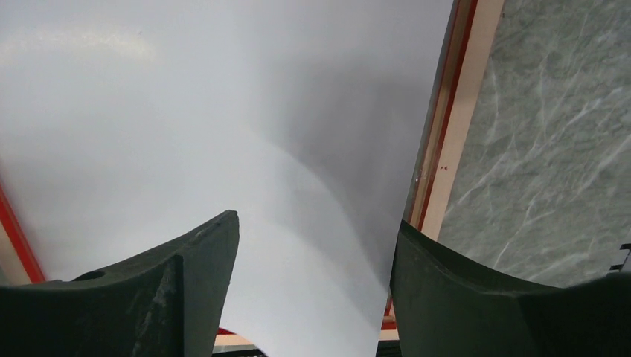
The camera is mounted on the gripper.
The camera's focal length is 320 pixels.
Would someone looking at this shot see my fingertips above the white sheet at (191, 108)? No
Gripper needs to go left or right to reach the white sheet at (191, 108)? Left
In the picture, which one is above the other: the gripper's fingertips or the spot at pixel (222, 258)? The gripper's fingertips
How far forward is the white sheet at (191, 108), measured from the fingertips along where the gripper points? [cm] About 8.9 centimeters
